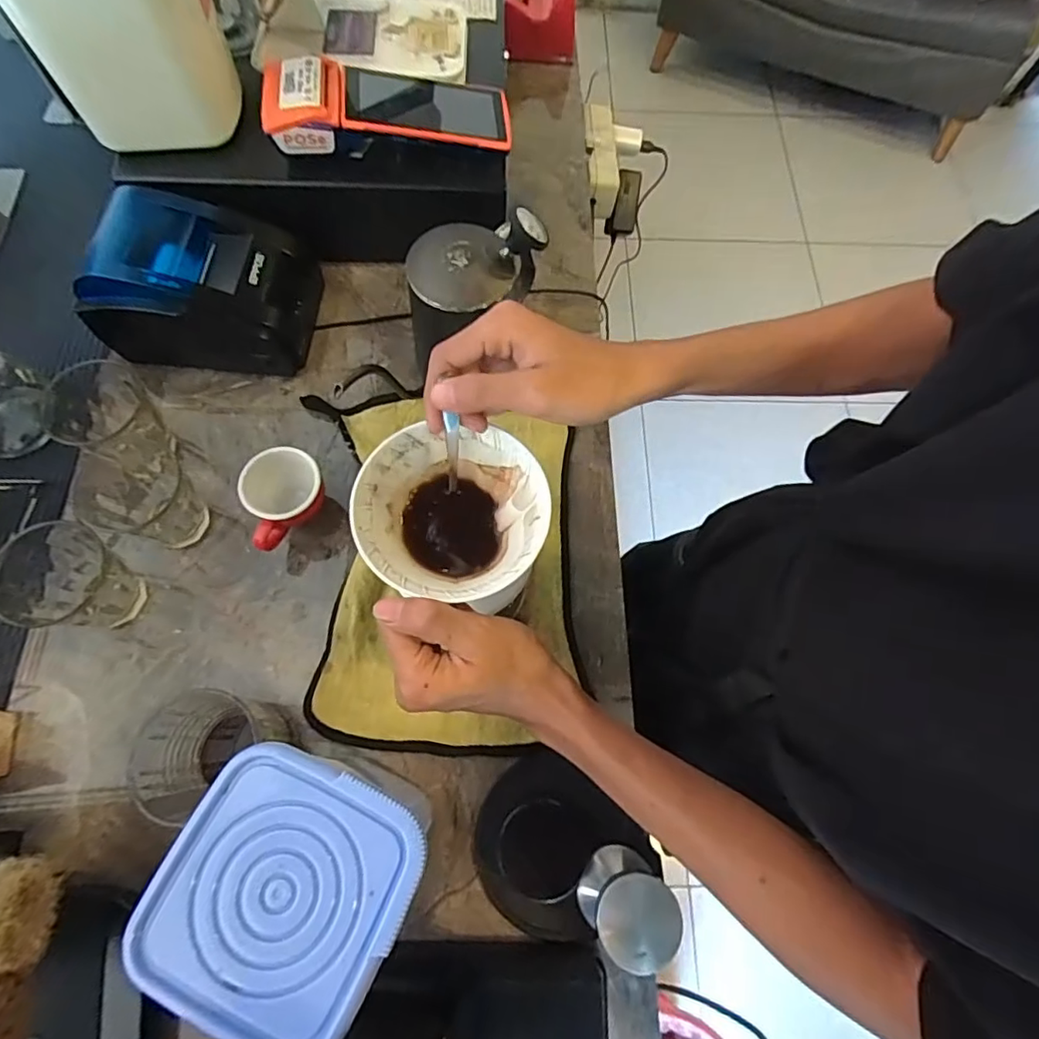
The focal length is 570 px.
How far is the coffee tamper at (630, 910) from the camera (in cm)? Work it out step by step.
Opposite edges: (586, 865), (673, 960)
Actual size ≈ 8.7 cm
Size in the image = √((673 - 586)² + (960 - 865)²) = 129 px
Distance = focal length × actual size / size in the image = 570 × 8.7 / 129 = 38.4 cm
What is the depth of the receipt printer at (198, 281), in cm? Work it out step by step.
Opposite edges: (85, 255), (317, 322)
Actual size ≈ 22.6 cm
Size in the image = √((317 - 85)² + (322 - 255)²) = 241 px
Distance = focal length × actual size / size in the image = 570 × 22.6 / 241 = 53.5 cm
